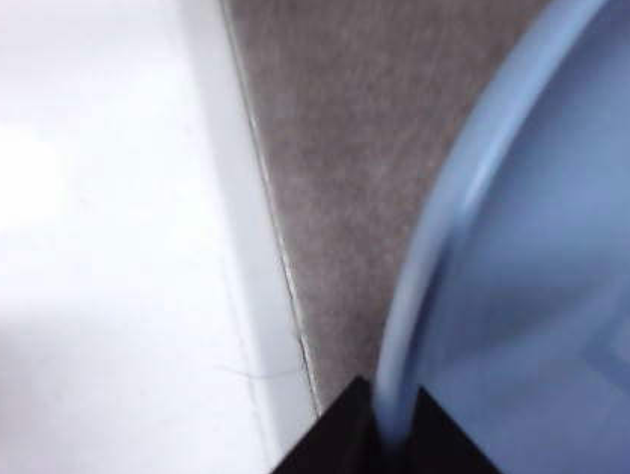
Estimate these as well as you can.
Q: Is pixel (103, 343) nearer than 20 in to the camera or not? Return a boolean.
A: True
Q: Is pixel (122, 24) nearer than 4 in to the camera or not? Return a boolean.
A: False
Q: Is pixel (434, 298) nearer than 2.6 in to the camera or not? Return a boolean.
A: False
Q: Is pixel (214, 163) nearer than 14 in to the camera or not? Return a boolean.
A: True
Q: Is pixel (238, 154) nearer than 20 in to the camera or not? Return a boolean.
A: True
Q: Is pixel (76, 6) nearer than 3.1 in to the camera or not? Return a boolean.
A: False
